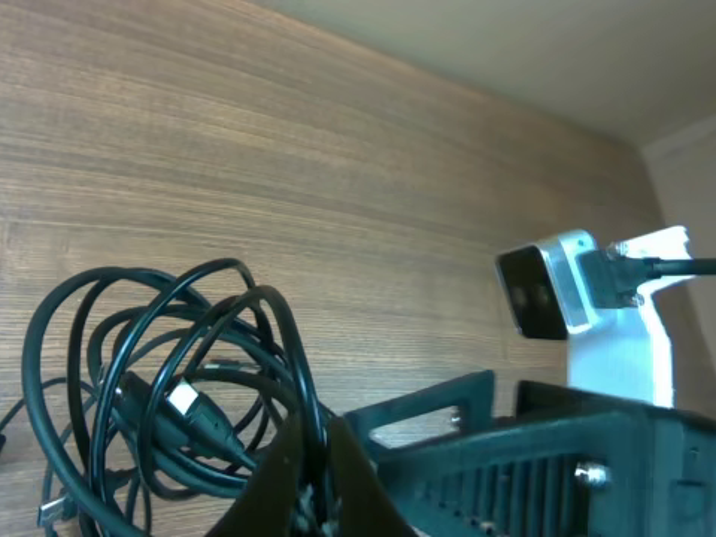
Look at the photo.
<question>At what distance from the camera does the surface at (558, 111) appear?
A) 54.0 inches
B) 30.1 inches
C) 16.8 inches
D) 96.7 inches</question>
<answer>B) 30.1 inches</answer>
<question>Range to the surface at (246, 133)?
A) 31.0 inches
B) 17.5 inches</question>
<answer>B) 17.5 inches</answer>
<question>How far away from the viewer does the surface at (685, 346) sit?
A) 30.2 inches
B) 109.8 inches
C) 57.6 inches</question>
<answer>A) 30.2 inches</answer>
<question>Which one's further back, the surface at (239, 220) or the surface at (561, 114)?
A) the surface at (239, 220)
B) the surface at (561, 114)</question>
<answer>B) the surface at (561, 114)</answer>
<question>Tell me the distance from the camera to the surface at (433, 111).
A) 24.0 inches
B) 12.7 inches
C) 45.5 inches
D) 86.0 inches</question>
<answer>A) 24.0 inches</answer>
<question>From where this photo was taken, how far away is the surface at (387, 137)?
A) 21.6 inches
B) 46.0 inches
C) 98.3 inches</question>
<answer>A) 21.6 inches</answer>
